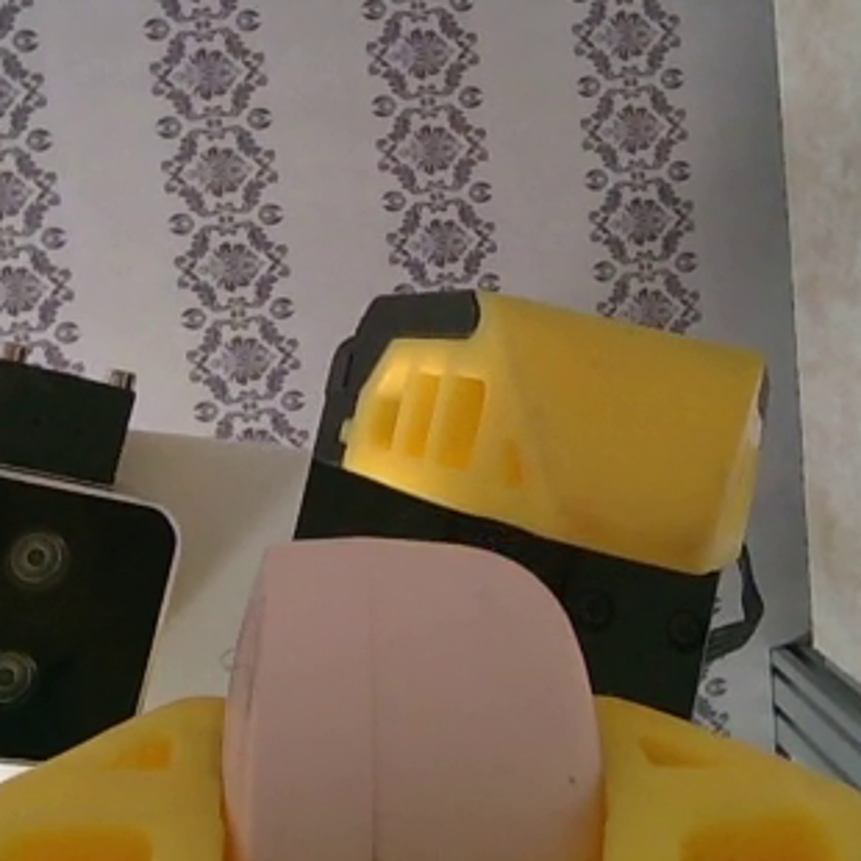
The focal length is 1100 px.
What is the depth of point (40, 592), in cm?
16.1
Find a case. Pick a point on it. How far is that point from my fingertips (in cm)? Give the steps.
Where the fingertips would meet: at (410, 763), depth ≈ 9.3 cm
Case: at (404, 756), depth ≈ 7.5 cm
Forward = object depth - fingertip depth = 7.5 - 9.3 = -1.8 cm
Right of the fingertips ≈ -0.1 cm
Down from the fingertips ≈ -0.7 cm
Total distance = sqrt(forward^2 + right^2 + down^2) = sqrt((-1.8)^2 + (-0.1)^2 + (-0.7)^2) = 1.9 cm
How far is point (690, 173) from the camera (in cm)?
72.1
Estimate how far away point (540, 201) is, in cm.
71.4
